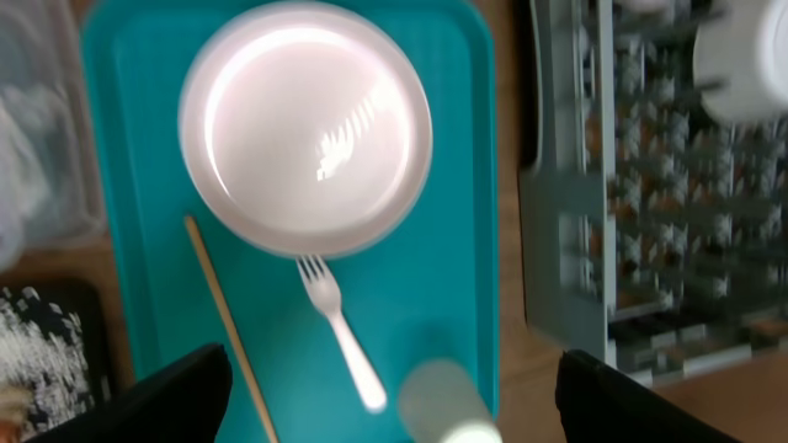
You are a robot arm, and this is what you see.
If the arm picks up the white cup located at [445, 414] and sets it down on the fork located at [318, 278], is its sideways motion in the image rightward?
No

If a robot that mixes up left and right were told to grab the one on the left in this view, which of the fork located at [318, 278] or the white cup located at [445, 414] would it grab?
The white cup

